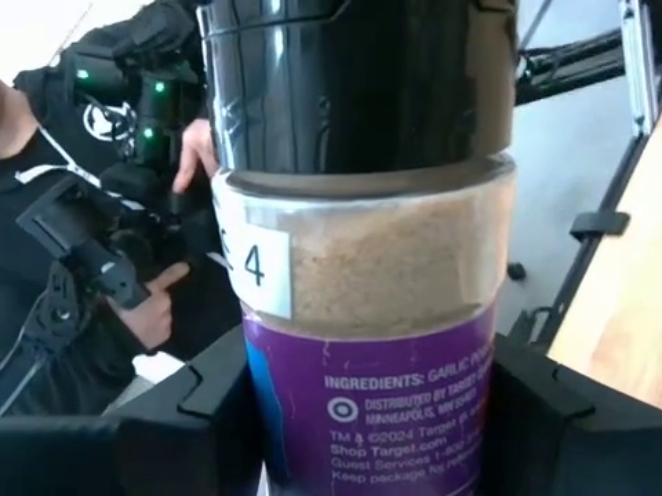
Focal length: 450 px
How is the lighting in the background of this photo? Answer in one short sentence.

The background is bright, with some areas washed out to white.

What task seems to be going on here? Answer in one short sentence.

A gripper seems to be holding a container up close to the camera, perhaps to pick it up or move it.

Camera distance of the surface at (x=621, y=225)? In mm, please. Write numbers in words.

five hundred ten millimetres

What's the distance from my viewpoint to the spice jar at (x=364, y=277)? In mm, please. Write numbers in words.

fifty-eight millimetres

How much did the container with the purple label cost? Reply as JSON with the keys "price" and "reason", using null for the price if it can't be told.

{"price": null, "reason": "The photo doesn't show what the container cost."}

